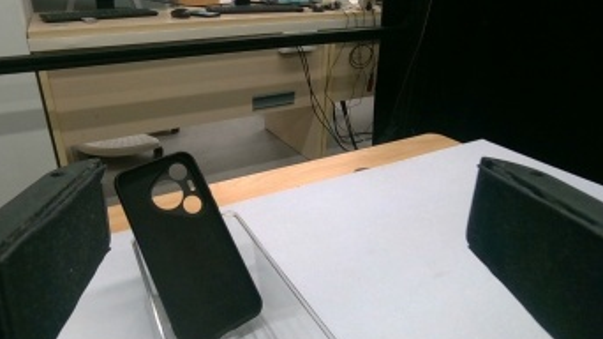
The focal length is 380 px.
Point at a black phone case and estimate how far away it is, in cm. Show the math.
Location: (210, 297)
Endpoints: (146, 165), (226, 332)
Size in the image = √((226 − 146)² + (332 − 165)²) = 185 px
True size ≈ 16.3 cm
Depth = focal length × true size ÷ size in the image = 380 × 16.3 ÷ 185 = 33.5 cm
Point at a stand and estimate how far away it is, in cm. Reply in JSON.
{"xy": [284, 336], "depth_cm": 32.6}
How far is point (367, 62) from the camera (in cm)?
183.4
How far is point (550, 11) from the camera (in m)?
1.15
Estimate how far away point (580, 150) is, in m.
1.10
